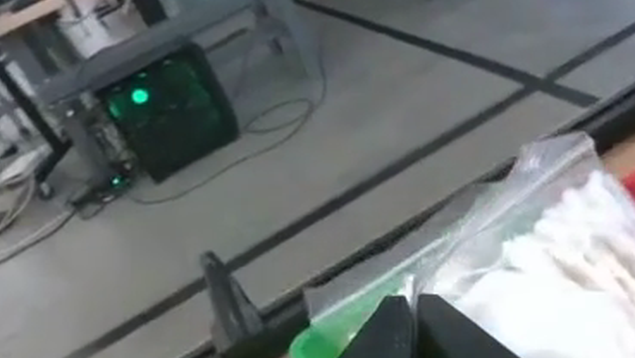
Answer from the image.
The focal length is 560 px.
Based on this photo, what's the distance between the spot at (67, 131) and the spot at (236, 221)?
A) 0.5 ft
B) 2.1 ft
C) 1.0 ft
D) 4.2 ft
D
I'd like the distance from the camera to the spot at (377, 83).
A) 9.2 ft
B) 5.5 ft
A
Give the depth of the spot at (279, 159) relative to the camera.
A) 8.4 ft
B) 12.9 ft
A
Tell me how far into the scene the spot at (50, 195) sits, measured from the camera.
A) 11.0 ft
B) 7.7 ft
A
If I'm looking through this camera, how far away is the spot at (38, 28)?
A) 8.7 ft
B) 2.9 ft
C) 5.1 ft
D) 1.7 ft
A
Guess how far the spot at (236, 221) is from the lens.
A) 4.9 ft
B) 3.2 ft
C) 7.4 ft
C
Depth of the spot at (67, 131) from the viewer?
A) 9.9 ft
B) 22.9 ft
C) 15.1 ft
A
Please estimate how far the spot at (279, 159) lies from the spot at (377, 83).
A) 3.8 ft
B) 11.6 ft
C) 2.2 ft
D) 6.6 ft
C
